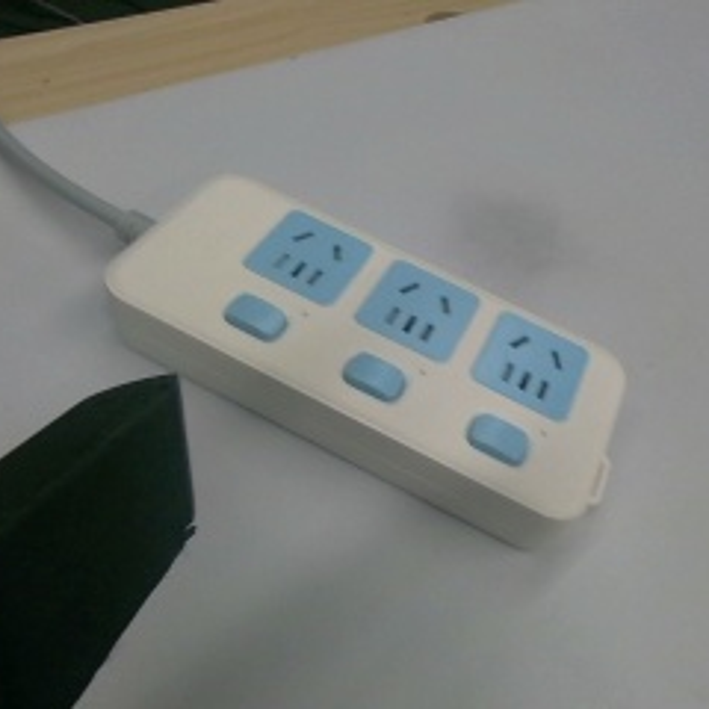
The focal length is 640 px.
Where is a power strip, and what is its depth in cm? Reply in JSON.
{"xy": [447, 391], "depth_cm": 20.0}
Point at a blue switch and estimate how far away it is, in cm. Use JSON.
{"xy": [497, 438], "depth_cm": 19.4}
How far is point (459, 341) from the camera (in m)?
0.212
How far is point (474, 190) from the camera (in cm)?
30.6
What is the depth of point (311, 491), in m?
0.203
